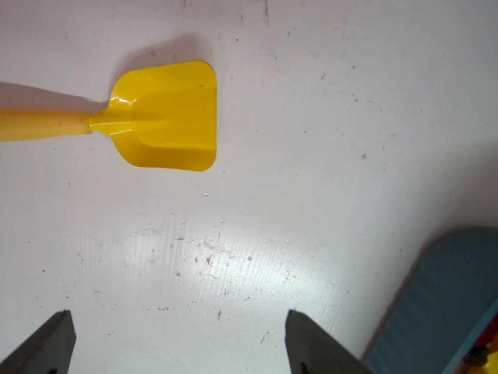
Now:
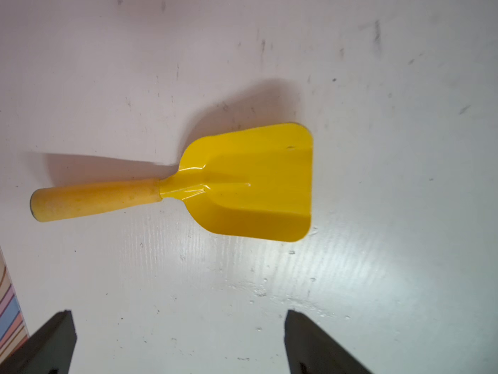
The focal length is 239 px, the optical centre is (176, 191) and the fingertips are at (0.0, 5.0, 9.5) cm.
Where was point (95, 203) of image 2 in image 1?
[21, 124]
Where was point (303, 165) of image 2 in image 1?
[210, 102]
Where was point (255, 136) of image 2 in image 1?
[173, 73]
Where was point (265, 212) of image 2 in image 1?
[181, 149]
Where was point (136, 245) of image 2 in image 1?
[64, 185]
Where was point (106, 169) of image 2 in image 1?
[38, 100]
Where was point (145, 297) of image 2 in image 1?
[69, 244]
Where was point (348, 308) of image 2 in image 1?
[250, 248]
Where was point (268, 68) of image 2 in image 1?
[188, 22]
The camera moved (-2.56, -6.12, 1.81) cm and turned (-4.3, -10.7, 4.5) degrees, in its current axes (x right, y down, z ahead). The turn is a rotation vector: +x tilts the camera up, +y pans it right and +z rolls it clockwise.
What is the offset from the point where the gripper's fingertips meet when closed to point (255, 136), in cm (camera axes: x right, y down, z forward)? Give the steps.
Match in image 1: (173, 73)
Lens distortion: small
Without the rotation = (173, 73) rotated by (4.3, 10.7, -4.5) degrees = (208, 47)
Parallax in y = 47 - 136 = -89 px
Pixels from centre = 47 - 191 = -144 px
Depth = (focal length × move down - pixels from centre × move ahead) / parallax = (239 × (-6.12) - (-144) × 1.81) / (-89) = (-1462.68 - (-260.64)) / (-89) = -1202.04 / (-89) = 13.5 cm
Right of the camera ≈ 4.5 cm
Down from the camera ≈ -2.9 cm
Offset = (right, down, depth) - fingertips = (4.5, -2.9, 13.5) - (0.0, 5.0, 9.5) = (4.5, -7.9, 4.0) cm
Would the fingertips close on that exact spot? no
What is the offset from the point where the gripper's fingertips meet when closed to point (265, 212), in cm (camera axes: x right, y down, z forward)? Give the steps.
Match in image 1: (181, 149)
Lens distortion: small
Without the rotation = (181, 149) rotated by (4.3, 10.7, -4.5) degrees = (223, 127)
Parallax in y = 127 - 212 = -85 px
Pixels from centre = 127 - 191 = -64 px
Depth = (focal length × move down - pixels from centre × move ahead) / parallax = (239 × (-6.12) - (-64) × 1.81) / (-85) = (-1462.68 - (-115.84)) / (-85) = -1346.84 / (-85) = 15.8 cm
Right of the camera = (x - centre x) × depth / focal length = (265 - 176) × 15.8 / 239 = 5.9 cm
Down from the camera = (y - centre y) × depth / focal length = (212 - 191) × 15.8 / 239 = 1.4 cm
Offset = (right, down, depth) - fingertips = (5.9, 1.4, 15.8) - (0.0, 5.0, 9.5) = (5.9, -3.6, 6.3) cm
Would the fingertips close on that exact spot? no
